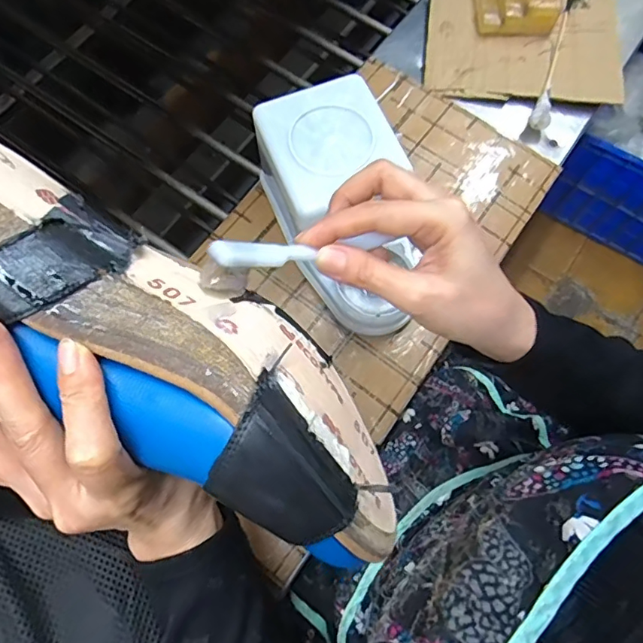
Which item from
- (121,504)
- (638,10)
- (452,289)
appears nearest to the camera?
(121,504)

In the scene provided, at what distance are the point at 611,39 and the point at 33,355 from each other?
63.9 cm

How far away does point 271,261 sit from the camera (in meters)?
0.24

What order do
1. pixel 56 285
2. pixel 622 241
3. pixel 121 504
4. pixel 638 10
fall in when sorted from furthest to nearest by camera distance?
pixel 622 241, pixel 638 10, pixel 121 504, pixel 56 285

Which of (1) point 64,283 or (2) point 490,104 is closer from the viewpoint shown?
(1) point 64,283

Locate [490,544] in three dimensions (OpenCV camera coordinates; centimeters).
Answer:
(7.6, 10.0, 23.0)

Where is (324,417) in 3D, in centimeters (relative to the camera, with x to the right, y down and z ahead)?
(0.1, 4.1, 21.8)

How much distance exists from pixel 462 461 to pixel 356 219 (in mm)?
235

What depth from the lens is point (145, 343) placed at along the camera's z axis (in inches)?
7.72

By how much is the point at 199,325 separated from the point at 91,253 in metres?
0.05

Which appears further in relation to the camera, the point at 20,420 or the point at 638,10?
the point at 638,10

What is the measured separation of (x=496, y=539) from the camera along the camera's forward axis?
231 millimetres

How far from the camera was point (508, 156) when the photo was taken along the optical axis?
0.50 metres

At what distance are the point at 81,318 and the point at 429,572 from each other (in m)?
0.20

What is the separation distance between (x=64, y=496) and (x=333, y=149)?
0.957ft

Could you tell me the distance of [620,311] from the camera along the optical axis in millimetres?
1359

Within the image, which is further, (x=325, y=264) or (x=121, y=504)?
(x=325, y=264)

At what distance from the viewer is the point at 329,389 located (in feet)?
0.80

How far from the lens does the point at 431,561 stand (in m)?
0.26

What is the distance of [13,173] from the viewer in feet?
0.70

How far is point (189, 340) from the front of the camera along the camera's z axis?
0.20m

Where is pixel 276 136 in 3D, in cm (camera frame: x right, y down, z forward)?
(-3.4, -14.2, 38.7)

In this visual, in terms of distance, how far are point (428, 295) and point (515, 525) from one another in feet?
0.37
